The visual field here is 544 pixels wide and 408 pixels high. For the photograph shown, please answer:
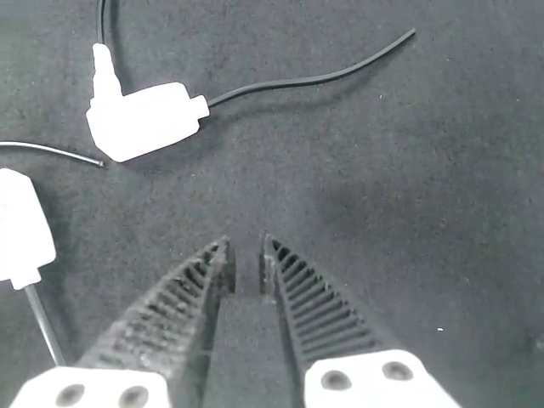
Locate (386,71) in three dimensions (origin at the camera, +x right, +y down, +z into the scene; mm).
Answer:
(67, -72, 220)

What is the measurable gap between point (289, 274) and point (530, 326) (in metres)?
0.165

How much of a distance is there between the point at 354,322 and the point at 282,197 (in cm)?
12.2

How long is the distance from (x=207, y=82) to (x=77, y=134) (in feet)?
0.252

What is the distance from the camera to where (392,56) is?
22.1 centimetres

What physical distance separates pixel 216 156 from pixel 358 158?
0.256ft

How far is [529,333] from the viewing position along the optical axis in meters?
0.201

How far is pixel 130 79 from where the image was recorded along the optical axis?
218 millimetres

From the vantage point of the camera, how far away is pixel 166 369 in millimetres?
79

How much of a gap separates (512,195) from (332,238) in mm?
101

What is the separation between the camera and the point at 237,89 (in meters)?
0.216

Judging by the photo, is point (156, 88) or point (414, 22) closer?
point (156, 88)

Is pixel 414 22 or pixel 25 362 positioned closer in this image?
pixel 25 362

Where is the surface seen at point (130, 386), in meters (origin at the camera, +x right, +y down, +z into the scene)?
(-0.026, 0.035, 0.072)

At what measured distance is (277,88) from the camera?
21.8 cm

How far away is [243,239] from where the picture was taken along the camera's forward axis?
206mm

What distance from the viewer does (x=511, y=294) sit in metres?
0.204

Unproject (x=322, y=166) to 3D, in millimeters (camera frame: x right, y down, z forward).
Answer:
(30, -18, 212)

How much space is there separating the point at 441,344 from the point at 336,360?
5.84 inches

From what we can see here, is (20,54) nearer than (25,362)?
No

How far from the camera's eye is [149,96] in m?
0.192
